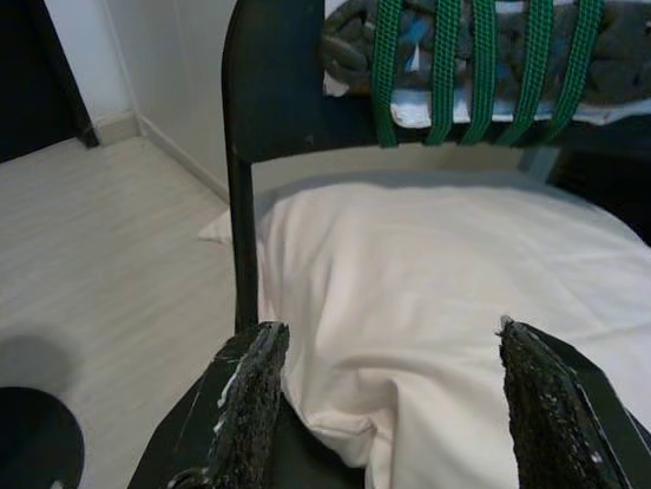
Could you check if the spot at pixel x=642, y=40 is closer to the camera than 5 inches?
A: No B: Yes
A: No

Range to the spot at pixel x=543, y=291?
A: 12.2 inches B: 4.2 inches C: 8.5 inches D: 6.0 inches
A: 12.2 inches

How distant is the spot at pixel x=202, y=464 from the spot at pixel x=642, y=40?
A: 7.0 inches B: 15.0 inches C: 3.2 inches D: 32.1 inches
B: 15.0 inches

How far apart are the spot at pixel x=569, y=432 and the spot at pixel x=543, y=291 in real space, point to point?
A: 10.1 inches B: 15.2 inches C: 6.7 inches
A: 10.1 inches

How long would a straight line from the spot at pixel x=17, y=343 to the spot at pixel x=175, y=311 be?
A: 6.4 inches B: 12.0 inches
B: 12.0 inches

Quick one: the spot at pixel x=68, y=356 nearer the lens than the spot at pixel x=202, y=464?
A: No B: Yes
A: No

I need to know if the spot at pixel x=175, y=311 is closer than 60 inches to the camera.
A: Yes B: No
A: Yes

